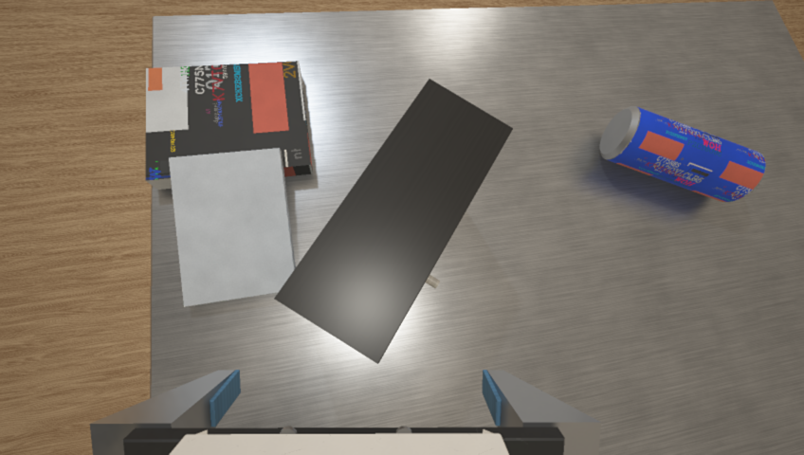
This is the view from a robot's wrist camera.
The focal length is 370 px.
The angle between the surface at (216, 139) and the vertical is 90 degrees.
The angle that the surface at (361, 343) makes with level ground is 0 degrees.
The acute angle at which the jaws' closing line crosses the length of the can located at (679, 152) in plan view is 18 degrees.
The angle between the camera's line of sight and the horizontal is 73 degrees.
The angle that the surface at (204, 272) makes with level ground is 11 degrees.
